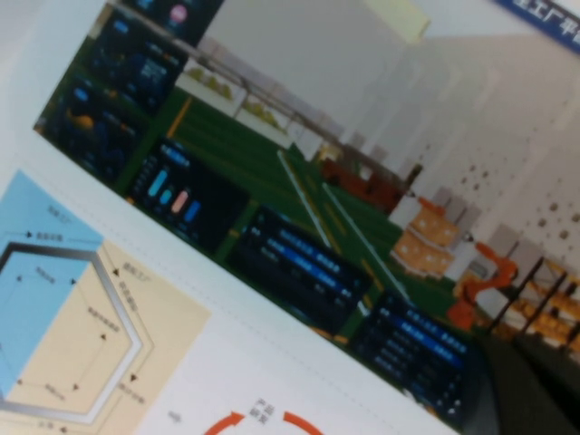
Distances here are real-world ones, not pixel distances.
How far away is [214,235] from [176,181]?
0.055ft

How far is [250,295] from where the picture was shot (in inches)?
5.29

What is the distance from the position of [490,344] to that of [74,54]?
12.3 cm

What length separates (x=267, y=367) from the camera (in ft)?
0.439

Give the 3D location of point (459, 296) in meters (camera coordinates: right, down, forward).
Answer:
(0.040, 0.016, 0.128)

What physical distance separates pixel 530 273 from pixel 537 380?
37mm

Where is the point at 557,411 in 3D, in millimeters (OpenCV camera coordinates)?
(42, 28, 86)

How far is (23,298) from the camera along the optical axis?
0.146m

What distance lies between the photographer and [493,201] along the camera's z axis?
0.424 feet

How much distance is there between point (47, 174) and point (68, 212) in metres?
0.012

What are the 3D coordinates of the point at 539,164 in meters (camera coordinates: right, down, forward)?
(0.059, -0.015, 0.129)

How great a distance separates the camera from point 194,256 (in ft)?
0.450

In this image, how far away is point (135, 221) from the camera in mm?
140

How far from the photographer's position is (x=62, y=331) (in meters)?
0.144

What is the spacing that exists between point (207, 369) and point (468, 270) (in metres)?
0.067

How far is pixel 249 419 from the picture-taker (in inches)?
5.30

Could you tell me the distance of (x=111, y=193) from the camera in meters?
0.142

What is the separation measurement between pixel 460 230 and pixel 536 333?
0.029 m
